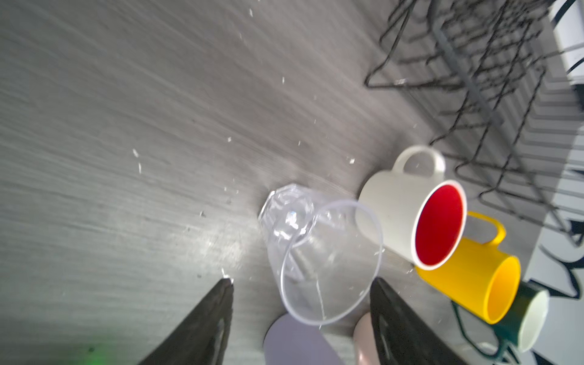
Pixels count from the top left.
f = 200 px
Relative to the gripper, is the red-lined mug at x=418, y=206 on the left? No.
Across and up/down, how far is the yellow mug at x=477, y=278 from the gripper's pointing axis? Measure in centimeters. Go 21.3 cm to the right and 12.3 cm down.
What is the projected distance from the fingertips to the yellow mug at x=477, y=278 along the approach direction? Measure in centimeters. Roughly 10.0 cm.
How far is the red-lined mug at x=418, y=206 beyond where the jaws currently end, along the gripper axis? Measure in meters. 0.089 m in the pointing direction.
